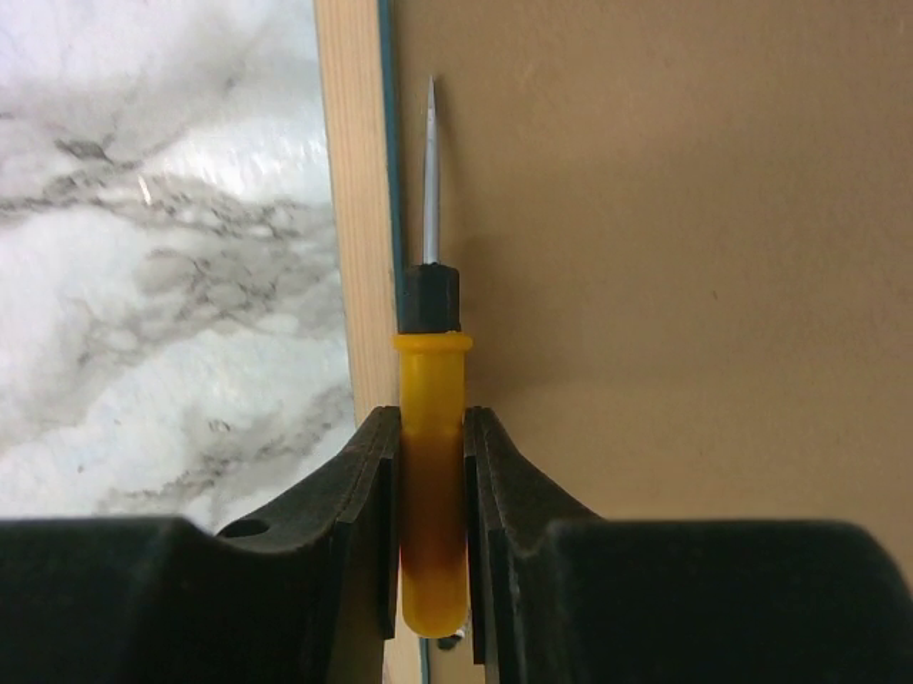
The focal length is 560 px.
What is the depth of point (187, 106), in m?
0.15
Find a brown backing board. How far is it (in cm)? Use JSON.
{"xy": [676, 178], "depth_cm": 14.1}
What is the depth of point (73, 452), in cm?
20.1
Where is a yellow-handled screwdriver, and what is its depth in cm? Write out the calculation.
Position in the image: (432, 348)
Opposite edges: (432, 80), (432, 637)
Size in the image = 637 - 80 = 557 px
Physical size: about 12.9 cm
Distance = focal length * physical size / size in the image = 560 * 12.9 / 557 = 13.0 cm
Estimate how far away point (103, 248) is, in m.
0.17
